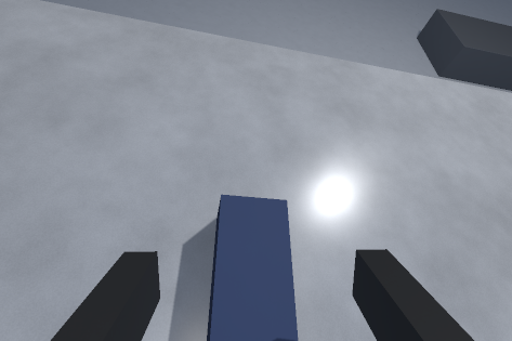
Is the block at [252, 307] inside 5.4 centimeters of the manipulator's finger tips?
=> Yes.
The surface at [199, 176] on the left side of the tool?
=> Yes.
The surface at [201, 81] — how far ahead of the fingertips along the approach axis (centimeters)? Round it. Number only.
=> 17
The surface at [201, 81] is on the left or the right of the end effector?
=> left
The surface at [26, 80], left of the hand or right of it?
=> left
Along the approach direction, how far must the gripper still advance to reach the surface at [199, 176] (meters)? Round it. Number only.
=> 0.09
